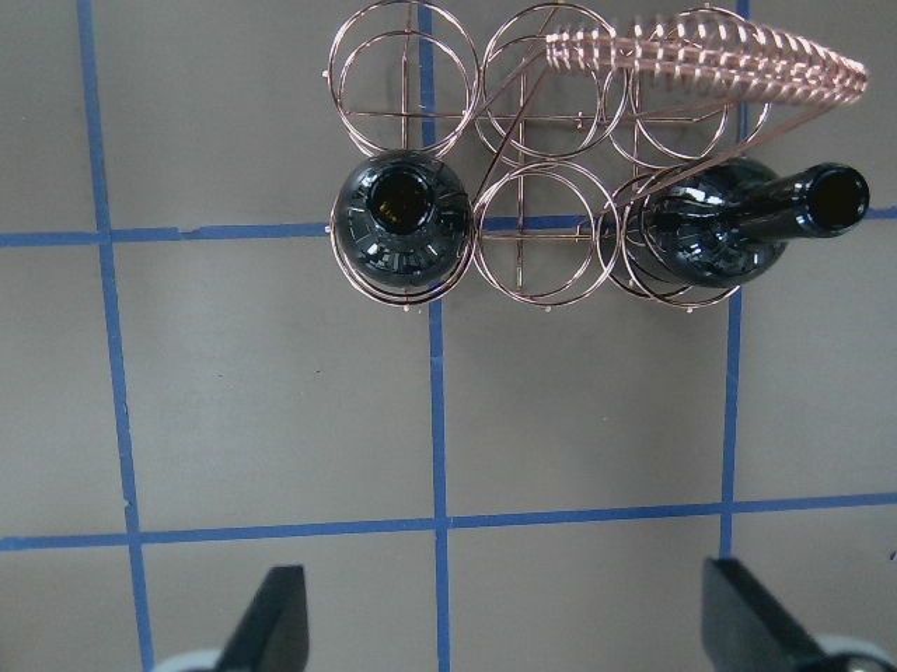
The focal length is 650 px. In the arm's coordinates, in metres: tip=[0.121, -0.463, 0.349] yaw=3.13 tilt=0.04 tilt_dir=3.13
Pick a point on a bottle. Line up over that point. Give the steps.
Bottle: at (402, 217)
Spot straight below the gripper: (449, 368)
Error right in the image ≈ -0.025 m
Error up in the image ≈ 0.096 m
Image right, in the arm's axes = (cos(yaw), sin(yaw)) = (cos(3.13), sin(3.13)) = (-1.000, 0.012)
Image up, in the arm's axes = (-sin(yaw), cos(yaw)) = (-0.012, -1.000)
Move = error right × image right + error up × image up = -0.025 × (-1.000, 0.012) + 0.096 × (-0.012, -1.000) = (0.024, -0.096) m
New position = tip + move = (0.121, -0.463) + (0.024, -0.096) = (0.145, -0.559) m
Distance to move = √(0.024² + (-0.096)²) = 0.099 m
Lined up before the move (within 0.02 m)? 0.099 ≥ 0.02, so no
